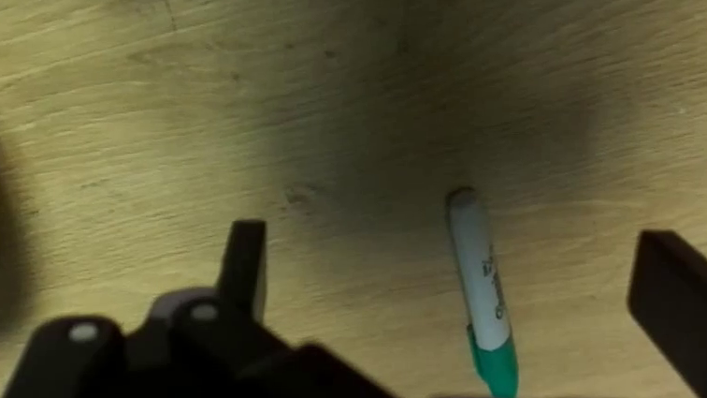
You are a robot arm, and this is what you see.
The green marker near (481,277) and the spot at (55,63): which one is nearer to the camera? The spot at (55,63).
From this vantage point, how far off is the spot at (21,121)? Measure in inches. About 9.9 in.
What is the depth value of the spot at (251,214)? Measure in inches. About 11.5 in.
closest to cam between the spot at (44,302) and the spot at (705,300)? The spot at (705,300).
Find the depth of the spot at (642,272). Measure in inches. About 6.3 in.
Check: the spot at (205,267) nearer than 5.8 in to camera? No.
